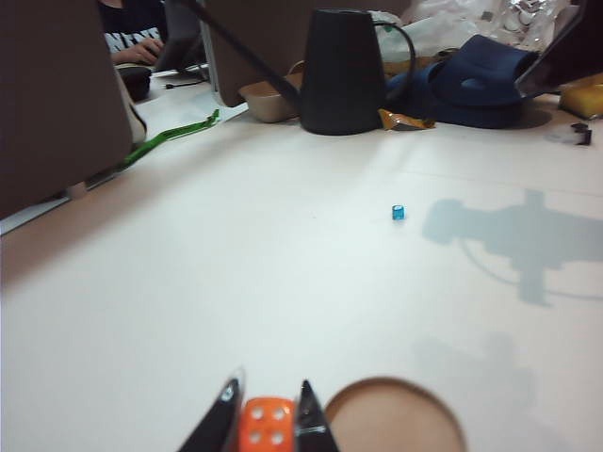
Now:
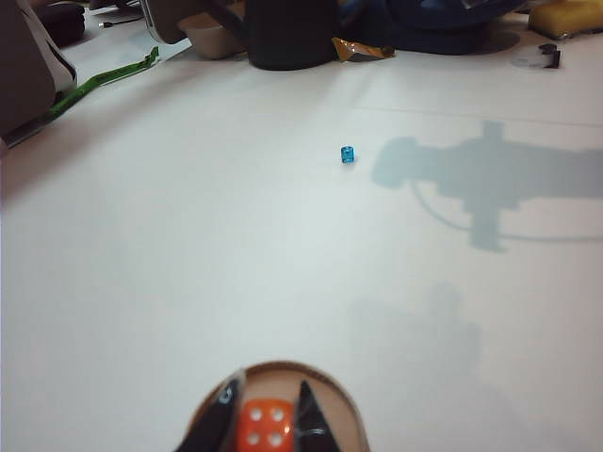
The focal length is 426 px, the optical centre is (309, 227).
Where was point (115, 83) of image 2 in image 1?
[180, 138]
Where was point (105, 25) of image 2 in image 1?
[167, 87]
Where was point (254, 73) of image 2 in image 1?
[306, 137]
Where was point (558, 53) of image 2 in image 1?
[589, 132]
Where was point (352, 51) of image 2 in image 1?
[397, 121]
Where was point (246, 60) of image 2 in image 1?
[298, 125]
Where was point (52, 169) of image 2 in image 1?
[128, 211]
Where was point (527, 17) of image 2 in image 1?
[558, 98]
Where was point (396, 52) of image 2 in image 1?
[436, 124]
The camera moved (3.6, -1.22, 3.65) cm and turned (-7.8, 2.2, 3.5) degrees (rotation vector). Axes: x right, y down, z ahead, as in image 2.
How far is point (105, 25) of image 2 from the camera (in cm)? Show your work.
Same point in image 1: (167, 87)
Lens distortion: small
Corrected for the turn = (167, 87) rotated by (7.8, -2.2, -3.5) degrees = (129, 27)
Shift in x = 129 - 105 = 24 px
Pixels from centre = 129 - 309 = -180 px
Depth = (focal length · move right - pixels from centre · move ahead) / shift = (426 · 3.6 - (-180) · 3.65) / 24 = (1533.6 - (-657)) / 24 = 2190.6 / 24 = 91.3 cm
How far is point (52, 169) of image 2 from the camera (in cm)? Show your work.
Same point in image 1: (128, 211)
Lens distortion: small
Corrected for the turn = (128, 211) rotated by (7.8, -2.2, -3.5) degrees = (103, 164)
Shift in x = 103 - 52 = 51 px
Pixels from centre = 103 - 309 = -206 px
Depth = (focal length · move right - pixels from centre · move ahead) / shift = (426 · 3.6 - (-206) · 3.65) / 51 = (1533.6 - (-751.9)) / 51 = 2285.5 / 51 = 44.8 cm
